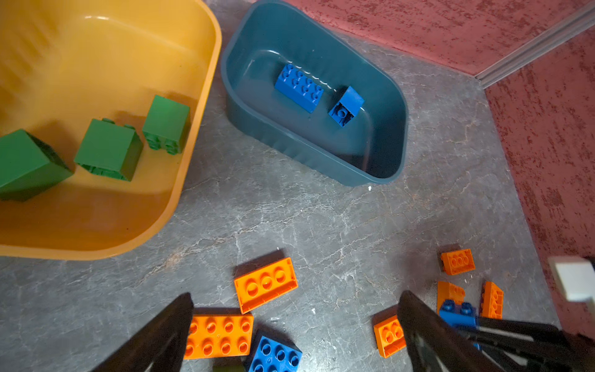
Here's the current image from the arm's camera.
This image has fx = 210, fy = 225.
<question>Taking the yellow tub at (91, 56) as the fixed target, in which direction, right or left, must the orange lego at (267, 283) travel within the frame? Format: JSON</question>
<answer>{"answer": "left"}</answer>
<question>In image coordinates, is the green brick at (166, 128) located right or left of the orange lego at (267, 283)? Format: JSON</question>
<answer>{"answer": "left"}</answer>
<question>Does the chunky green lego at (108, 154) have to move left or right to be centred horizontally in the picture? Format: JSON</question>
<answer>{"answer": "right"}</answer>
